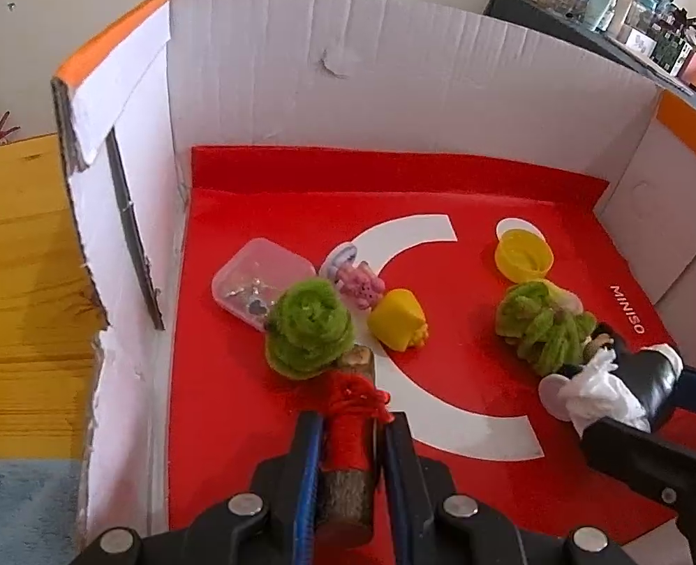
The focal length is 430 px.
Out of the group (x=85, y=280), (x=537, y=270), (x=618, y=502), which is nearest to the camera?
(x=618, y=502)

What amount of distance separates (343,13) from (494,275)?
0.476 ft

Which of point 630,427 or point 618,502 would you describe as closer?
point 630,427

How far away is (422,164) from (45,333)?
0.206 meters

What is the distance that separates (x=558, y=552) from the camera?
0.207ft

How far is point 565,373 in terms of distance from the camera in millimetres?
140

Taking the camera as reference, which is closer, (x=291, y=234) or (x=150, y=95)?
(x=150, y=95)

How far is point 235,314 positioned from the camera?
16.5 centimetres

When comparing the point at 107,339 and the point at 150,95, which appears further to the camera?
the point at 150,95

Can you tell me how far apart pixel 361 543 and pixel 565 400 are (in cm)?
8.6

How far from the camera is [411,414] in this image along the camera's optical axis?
0.149m

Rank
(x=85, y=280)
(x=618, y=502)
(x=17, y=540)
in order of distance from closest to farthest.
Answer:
(x=17, y=540) < (x=618, y=502) < (x=85, y=280)

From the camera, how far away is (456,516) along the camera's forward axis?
7.1 cm

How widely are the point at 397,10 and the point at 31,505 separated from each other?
0.247 metres

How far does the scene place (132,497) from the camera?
100mm

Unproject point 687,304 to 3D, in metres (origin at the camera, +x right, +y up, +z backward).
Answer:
(0.197, -0.008, -0.192)

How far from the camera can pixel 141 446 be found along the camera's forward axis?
11.6cm

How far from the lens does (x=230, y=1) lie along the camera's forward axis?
14.7 centimetres

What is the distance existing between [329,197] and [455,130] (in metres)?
0.076

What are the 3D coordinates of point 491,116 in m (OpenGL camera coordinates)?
(0.077, 0.091, -0.210)

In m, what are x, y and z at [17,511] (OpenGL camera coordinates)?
(-0.116, -0.076, -0.099)

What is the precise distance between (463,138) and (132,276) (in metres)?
0.177

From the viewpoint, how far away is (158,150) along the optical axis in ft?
0.508
